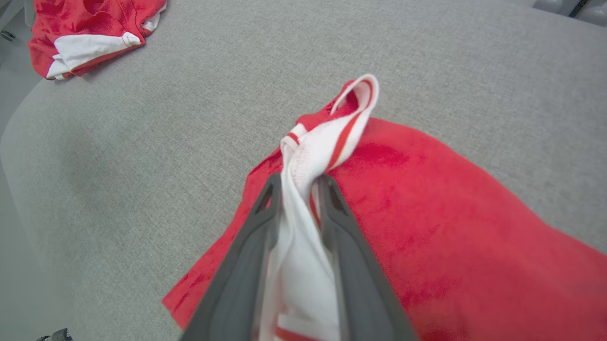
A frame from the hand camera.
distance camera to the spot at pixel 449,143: 0.149 m
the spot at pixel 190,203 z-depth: 0.169 m
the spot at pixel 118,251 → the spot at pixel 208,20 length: 0.261 m
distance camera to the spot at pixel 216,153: 0.181 m
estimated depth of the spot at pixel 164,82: 0.233 m
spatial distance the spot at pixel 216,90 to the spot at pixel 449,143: 0.192 m
